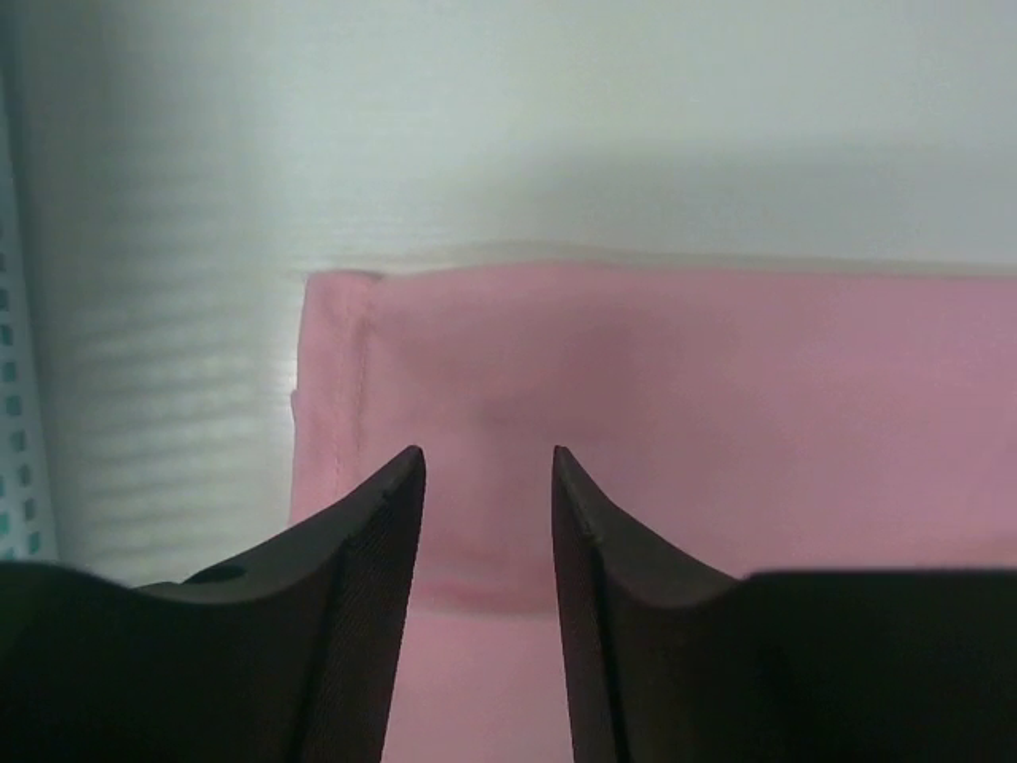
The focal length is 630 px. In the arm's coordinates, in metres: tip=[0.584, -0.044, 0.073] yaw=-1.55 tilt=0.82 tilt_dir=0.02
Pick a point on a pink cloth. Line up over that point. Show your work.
Pink cloth: pixel (779, 420)
Spot straight below the gripper: (490, 428)
Error right in the picture ≈ 0.094 m
Error up in the picture ≈ 0.004 m
Picture right, in the arm's axes = (cos(yaw), sin(yaw)) = (cos(-1.55), sin(-1.55)) = (0.021, -1.000)
Picture up, in the arm's axes = (-sin(yaw), cos(yaw)) = (1.000, 0.021)
Move = error right × picture right + error up × picture up = 0.094 × (0.021, -1.000) + 0.004 × (1.000, 0.021) = (0.006, -0.094) m
Target = tip + move = (0.584, -0.044) + (0.006, -0.094) = (0.590, -0.138) m
Length of the move = √(0.006² + (-0.094)²) = 0.094 m
Lined up before the move (within 0.02 m)? 0.094 ≥ 0.02, so no
